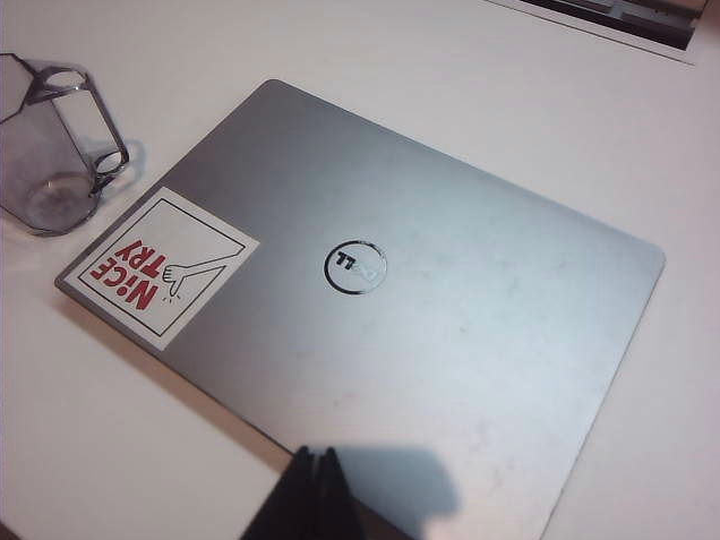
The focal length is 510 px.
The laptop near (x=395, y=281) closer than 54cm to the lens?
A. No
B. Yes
B.
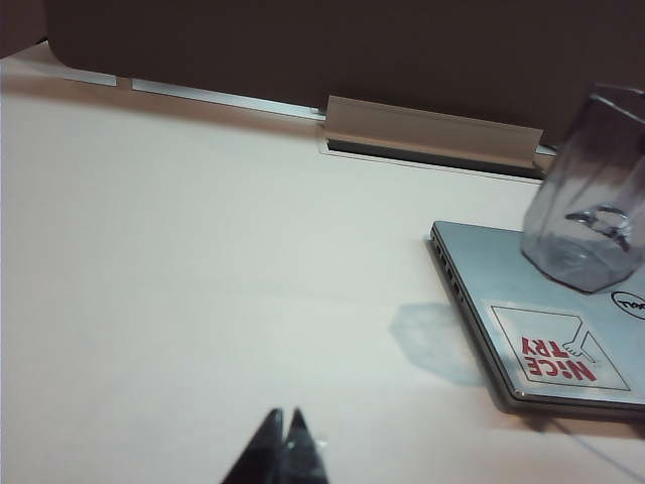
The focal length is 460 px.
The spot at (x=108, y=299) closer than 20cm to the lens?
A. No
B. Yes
A.
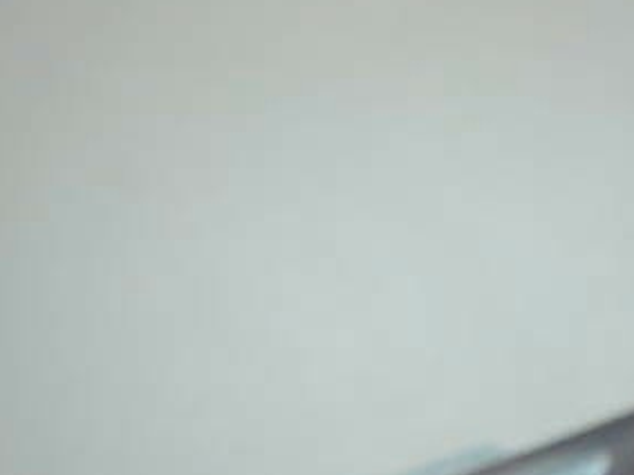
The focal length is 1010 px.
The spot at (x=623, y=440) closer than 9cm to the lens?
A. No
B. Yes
A.
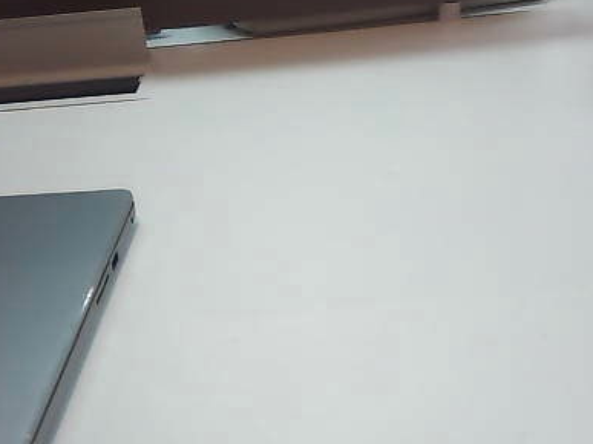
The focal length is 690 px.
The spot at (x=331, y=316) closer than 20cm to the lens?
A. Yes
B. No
B.
